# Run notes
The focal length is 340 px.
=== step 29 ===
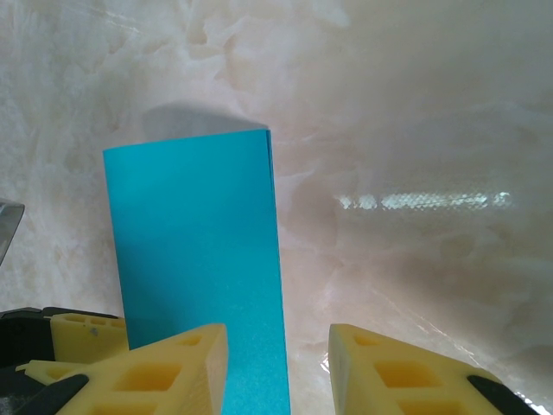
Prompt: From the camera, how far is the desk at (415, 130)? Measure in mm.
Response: 104 millimeters

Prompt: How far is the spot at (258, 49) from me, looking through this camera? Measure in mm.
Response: 136 millimeters

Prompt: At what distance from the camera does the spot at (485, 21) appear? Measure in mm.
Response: 90 millimeters

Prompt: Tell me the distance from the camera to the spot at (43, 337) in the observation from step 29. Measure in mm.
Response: 166 millimeters

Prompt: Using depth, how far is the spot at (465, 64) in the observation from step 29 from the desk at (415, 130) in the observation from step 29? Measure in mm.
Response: 22 millimeters

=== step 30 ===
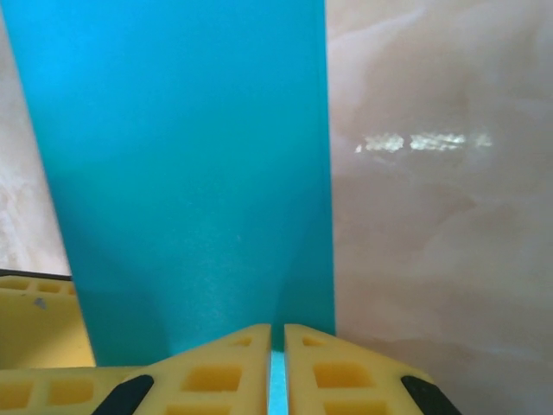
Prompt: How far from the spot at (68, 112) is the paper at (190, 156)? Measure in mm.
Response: 38 millimeters

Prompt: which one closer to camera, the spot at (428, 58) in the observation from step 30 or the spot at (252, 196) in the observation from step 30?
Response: The spot at (428, 58) in the observation from step 30

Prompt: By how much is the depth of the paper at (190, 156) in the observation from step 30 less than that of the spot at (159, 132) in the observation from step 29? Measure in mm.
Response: 93 millimeters

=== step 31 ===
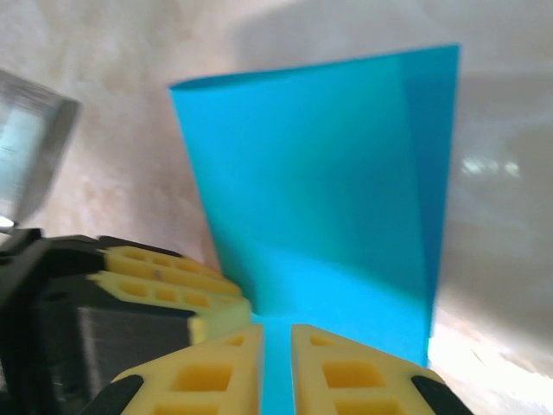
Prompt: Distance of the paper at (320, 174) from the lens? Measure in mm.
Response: 121 millimeters

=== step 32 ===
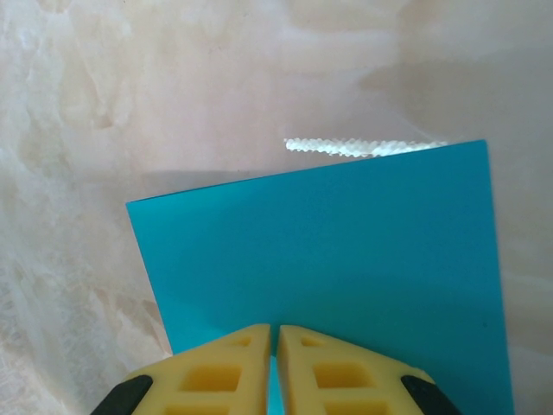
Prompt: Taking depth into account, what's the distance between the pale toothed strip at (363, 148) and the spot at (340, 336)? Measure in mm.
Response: 45 millimeters

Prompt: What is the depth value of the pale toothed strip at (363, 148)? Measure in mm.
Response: 69 millimeters

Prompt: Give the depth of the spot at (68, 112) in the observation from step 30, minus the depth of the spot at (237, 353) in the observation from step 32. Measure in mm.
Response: 21 millimeters

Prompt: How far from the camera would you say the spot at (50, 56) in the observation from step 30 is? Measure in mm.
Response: 89 millimeters

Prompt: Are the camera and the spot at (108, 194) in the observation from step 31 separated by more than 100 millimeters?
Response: Yes

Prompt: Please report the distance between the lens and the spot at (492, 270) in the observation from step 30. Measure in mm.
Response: 63 millimeters

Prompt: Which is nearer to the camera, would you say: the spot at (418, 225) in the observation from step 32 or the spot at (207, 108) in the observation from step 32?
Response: The spot at (418, 225) in the observation from step 32

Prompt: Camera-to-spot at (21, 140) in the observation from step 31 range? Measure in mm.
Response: 81 millimeters

